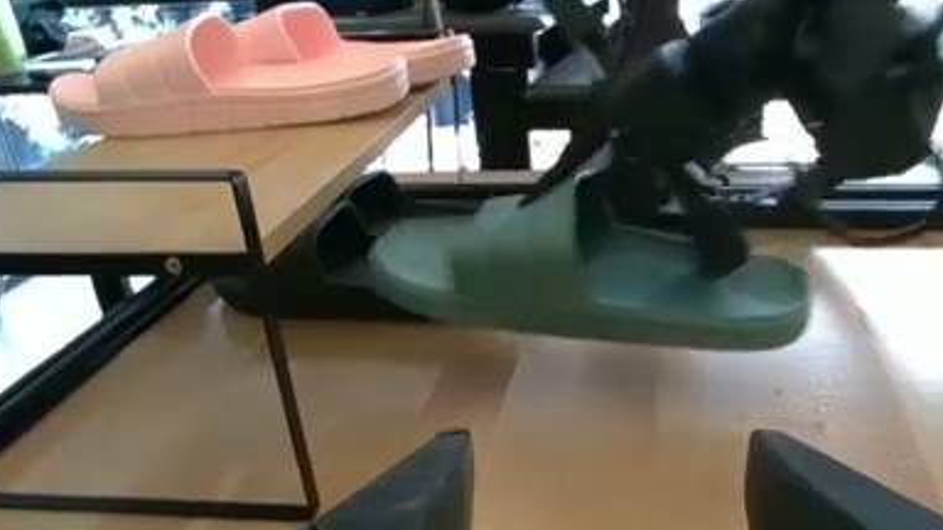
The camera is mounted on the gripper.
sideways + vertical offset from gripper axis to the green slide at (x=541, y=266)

The alignment correction needed for the green slide at (x=541, y=266) in the gripper's own frame is 1.1 cm left and 5.8 cm down.

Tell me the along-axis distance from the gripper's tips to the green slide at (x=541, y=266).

Something like 32.2 cm.

